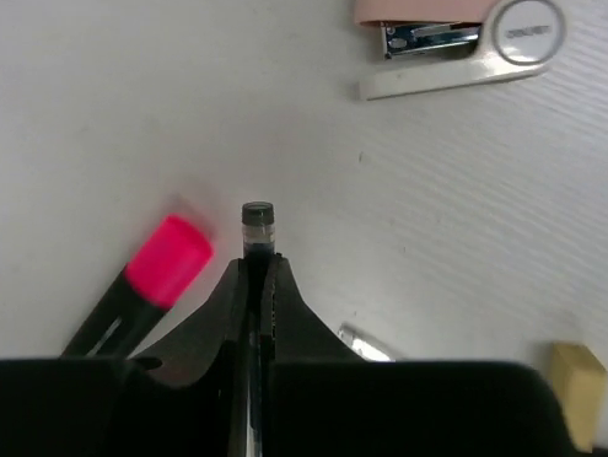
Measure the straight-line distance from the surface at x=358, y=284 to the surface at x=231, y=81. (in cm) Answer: about 9.6 centimeters
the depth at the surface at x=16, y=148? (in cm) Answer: about 20.7 centimeters
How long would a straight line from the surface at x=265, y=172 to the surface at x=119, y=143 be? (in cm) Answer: about 6.4 centimeters
